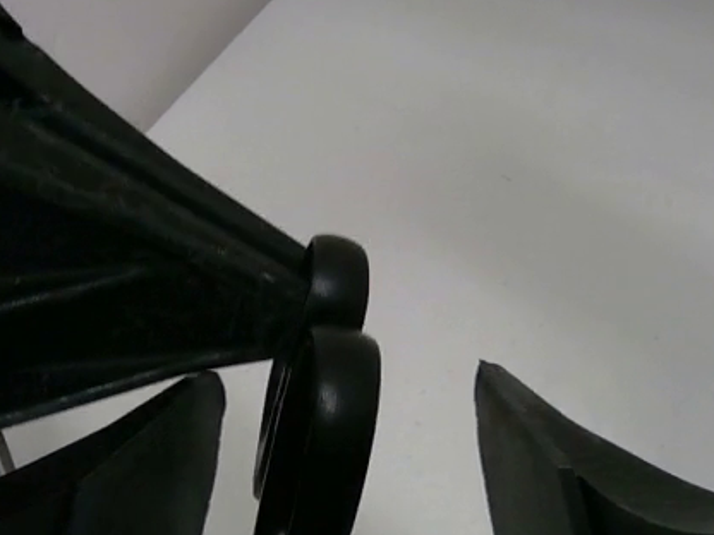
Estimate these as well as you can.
Tell me if the point at (443,297) is beyond 20 cm from the camera. Answer yes or no.
yes
Along the viewing direction, how far away is the point at (438,398), in centimeters?
40.2
For this image, determine the depth of the point at (474,138). (Unit: centimeters)
49.2
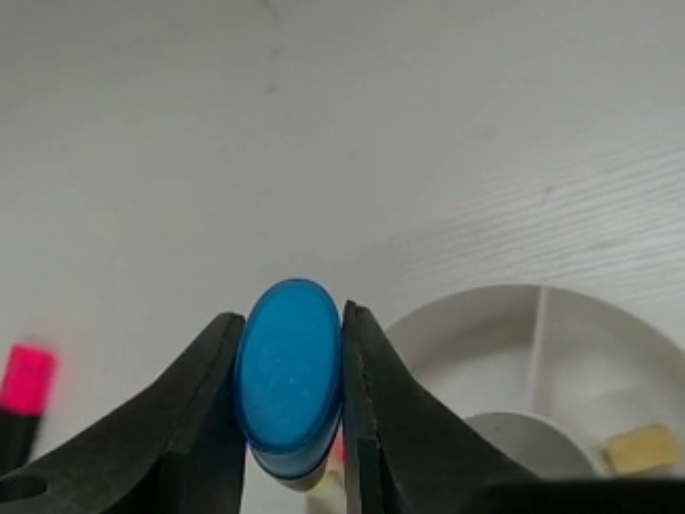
Tell me if the point at (639,77) is beyond 92 cm from the camera. Answer yes or no.
no
Along the viewing direction, how far away is the point at (144,9), in centimeters?
47.9
For this image, determine the depth of the point at (567,180). (Unit: centimeters)
38.2
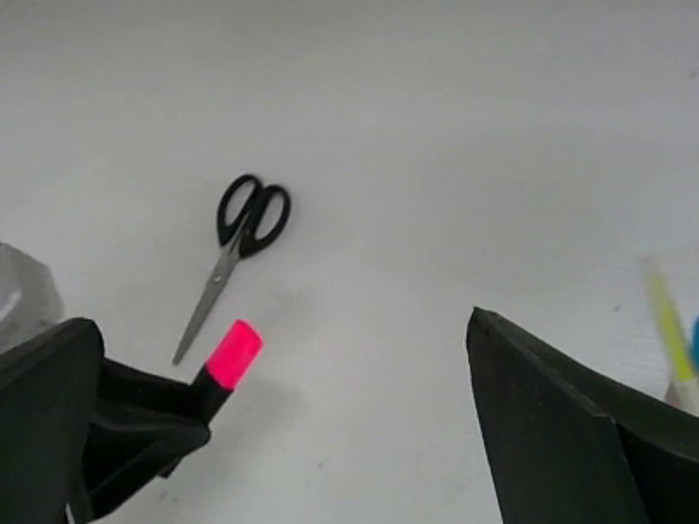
Tell me if the point at (613,122) is beyond 83 cm from the camera. Answer yes or no.
no
Along the viewing direction, how far away is the point at (68,264), in centimeters?
60.2
For this image, determine the depth of the point at (257,19). (Unit: centimeters)
60.1
